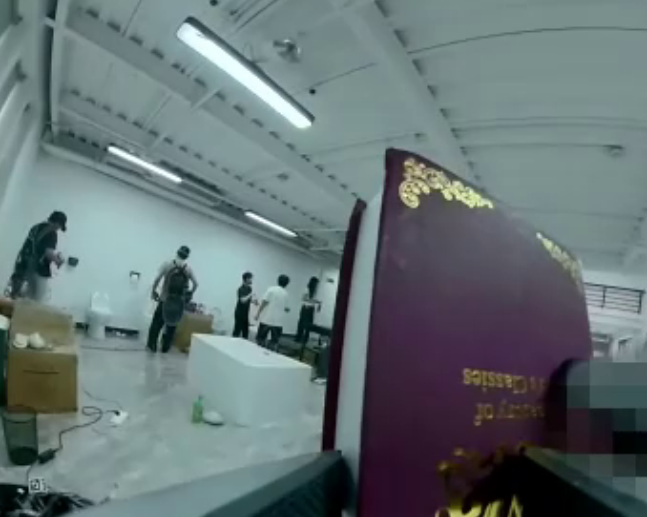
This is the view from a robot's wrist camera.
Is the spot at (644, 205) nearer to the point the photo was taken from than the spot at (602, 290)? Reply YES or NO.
YES

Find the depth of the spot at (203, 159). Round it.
4.3 meters

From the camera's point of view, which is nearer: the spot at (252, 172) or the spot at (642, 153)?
The spot at (642, 153)

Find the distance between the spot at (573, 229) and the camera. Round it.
2.7 meters

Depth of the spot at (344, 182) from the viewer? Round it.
3.9 meters

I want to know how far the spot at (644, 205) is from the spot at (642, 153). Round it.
0.8 meters

